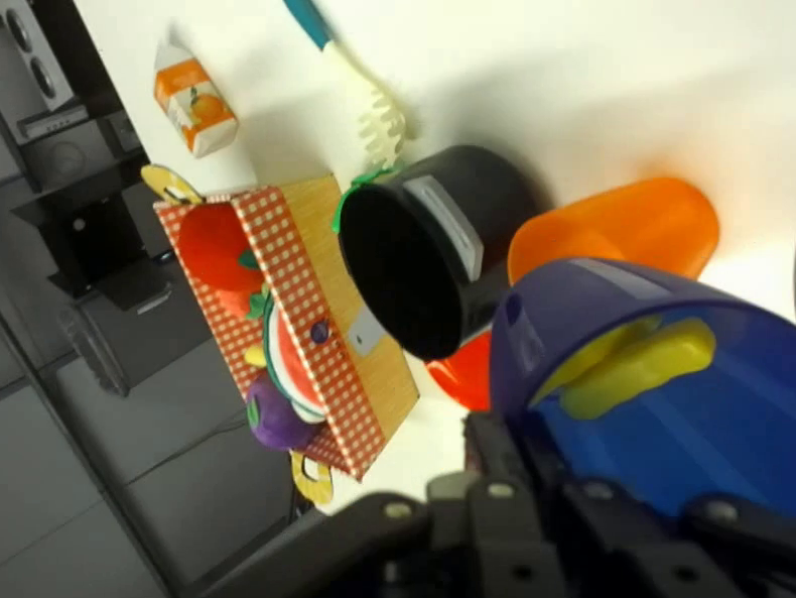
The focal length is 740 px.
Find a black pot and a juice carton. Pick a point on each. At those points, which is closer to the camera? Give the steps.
Black pot: at (502, 207), depth ≈ 40.2 cm
Juice carton: at (195, 106), depth ≈ 66.6 cm
Depths: 40.2 < 66.6
Closer: black pot
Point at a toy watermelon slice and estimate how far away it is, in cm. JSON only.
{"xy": [294, 373], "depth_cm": 60.2}
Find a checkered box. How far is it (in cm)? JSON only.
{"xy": [337, 393], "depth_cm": 60.4}
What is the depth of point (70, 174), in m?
2.443
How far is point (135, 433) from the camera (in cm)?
292.4
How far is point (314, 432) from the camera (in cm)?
69.9
